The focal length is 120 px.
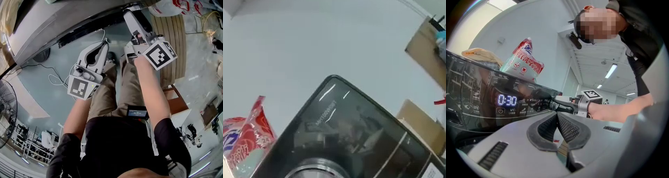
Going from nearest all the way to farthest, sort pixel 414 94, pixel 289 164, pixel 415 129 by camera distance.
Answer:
pixel 289 164 → pixel 415 129 → pixel 414 94

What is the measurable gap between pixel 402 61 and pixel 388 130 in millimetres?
1030

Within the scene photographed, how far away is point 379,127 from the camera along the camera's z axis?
116 mm

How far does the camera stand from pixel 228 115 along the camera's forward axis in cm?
81.6

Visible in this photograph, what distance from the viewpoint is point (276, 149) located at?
10.2 centimetres

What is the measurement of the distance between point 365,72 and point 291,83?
1.816 ft

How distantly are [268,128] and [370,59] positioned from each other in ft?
2.95

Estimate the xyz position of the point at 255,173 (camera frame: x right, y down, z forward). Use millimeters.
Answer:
(-88, 88, 94)

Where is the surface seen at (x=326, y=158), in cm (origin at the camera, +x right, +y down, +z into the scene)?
(-0.7, 6.6, 10.4)

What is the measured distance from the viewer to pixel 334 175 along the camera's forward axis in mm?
73

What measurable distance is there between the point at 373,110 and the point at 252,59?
1.15 m

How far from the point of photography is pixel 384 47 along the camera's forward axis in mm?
1005

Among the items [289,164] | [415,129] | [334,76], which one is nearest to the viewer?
[289,164]

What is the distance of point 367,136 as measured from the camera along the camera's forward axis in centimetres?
11.2

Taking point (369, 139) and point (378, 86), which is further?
point (378, 86)

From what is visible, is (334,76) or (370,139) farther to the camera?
(334,76)

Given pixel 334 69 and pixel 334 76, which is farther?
pixel 334 69

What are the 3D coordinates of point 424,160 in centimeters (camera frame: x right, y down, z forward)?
(10.2, 6.9, 10.4)

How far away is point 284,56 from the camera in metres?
0.96

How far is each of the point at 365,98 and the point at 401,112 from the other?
849 millimetres

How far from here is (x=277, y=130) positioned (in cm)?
80.0

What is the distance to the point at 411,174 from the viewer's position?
0.10m

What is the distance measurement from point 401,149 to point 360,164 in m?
0.04
